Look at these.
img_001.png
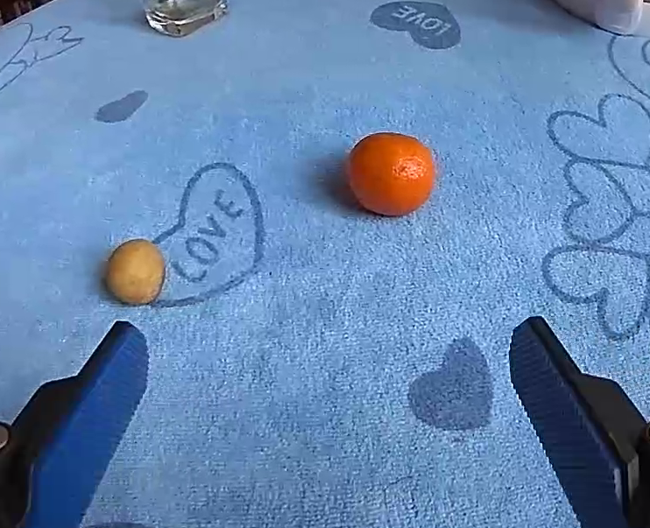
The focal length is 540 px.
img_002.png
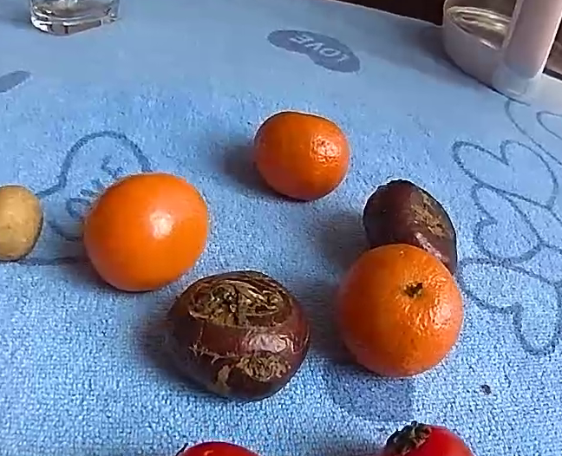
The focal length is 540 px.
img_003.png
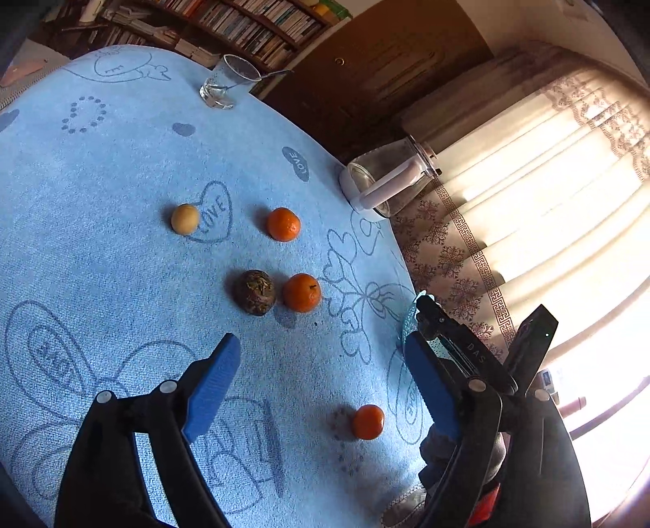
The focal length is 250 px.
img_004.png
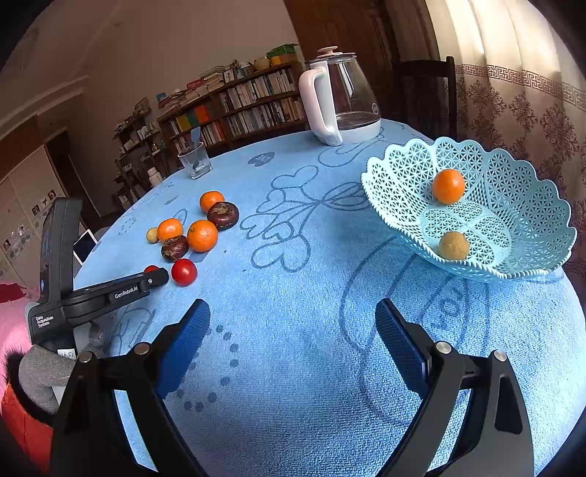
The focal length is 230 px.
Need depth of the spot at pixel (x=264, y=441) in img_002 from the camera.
13.4 centimeters
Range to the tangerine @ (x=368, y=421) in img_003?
22.0 centimeters
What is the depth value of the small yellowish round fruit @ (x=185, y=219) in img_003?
18.0 centimeters
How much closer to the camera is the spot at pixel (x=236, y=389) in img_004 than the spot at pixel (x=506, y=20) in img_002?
31.4 centimeters
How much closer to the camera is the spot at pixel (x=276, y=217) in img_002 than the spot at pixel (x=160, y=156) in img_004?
188.7 centimeters
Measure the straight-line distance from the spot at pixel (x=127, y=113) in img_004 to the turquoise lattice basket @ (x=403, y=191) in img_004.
349.6 centimeters
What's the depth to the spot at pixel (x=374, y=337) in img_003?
34.4 centimeters
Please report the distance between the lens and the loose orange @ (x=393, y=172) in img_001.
22.0 centimeters
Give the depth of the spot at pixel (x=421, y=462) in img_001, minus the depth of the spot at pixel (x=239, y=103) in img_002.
-10.9 centimeters
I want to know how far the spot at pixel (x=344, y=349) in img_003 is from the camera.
28.5 centimeters
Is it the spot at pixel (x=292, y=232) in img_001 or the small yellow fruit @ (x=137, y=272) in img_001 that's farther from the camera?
The spot at pixel (x=292, y=232) in img_001
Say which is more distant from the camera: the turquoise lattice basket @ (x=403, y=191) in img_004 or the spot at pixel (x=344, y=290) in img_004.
The turquoise lattice basket @ (x=403, y=191) in img_004
